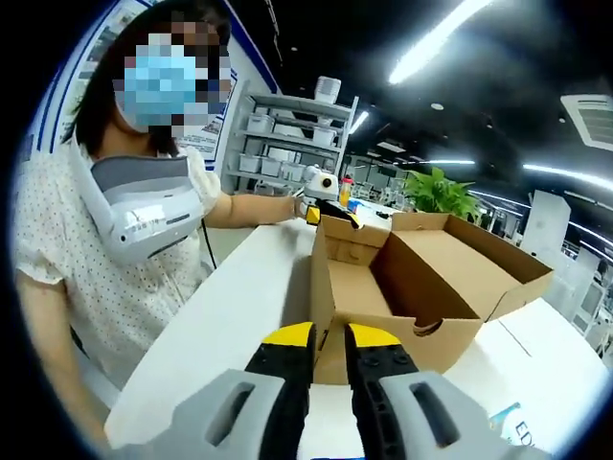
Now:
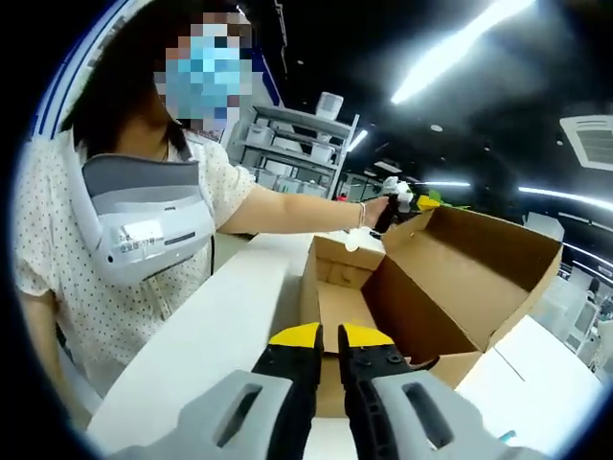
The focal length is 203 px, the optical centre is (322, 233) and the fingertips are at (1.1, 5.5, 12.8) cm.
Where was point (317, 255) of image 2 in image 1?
[326, 234]
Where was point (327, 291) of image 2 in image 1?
[336, 269]
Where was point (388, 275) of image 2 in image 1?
[394, 251]
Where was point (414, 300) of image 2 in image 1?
[420, 274]
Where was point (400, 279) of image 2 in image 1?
[406, 254]
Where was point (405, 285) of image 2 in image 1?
[411, 260]
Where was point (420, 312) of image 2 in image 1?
[423, 284]
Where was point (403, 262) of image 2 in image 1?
[408, 238]
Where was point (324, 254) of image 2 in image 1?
[332, 233]
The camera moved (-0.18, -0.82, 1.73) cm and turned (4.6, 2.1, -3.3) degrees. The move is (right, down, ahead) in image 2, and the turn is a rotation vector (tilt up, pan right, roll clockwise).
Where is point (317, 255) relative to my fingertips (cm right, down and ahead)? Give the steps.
Match in image 1: (326, 234)
Lens distortion: small
Without the rotation = (326, 234) rotated by (-4.6, -2.1, 3.3) degrees = (318, 250)
Shift in y = 250 - 255 = -5 px, too small to triangulate
Depth ≈ 39.3 cm
Right of the camera = (x - centre x) × depth / focal length = (317 - 322) × 39.3 / 203 = -1.0 cm
Down from the camera = (y - centre y) × depth / focal length = (255 - 233) × 39.3 / 203 = 4.3 cm
Offset = (right, down, depth) - fingertips = (-1.0, 4.3, 39.3) - (1.1, 5.5, 12.8) = (-2.1, -1.2, 26.5) cm
Between the fingers? no
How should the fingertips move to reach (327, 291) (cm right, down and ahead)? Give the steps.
Match in image 1: (336, 269)
Lens distortion: small
Without the rotation = (336, 269) rotated by (-4.6, -2.1, 3.3) degrees = (326, 287)
Shift in y = 287 - 291 = -4 px, too small to triangulate
Depth ≈ 37.2 cm
Right of the camera ≈ 0.9 cm
Down from the camera ≈ 11.0 cm
Offset = (right, down, depth) - fingertips = (0.9, 11.0, 37.2) - (1.1, 5.5, 12.8) = (-0.2, 5.5, 24.4) cm
Between the fingers? no
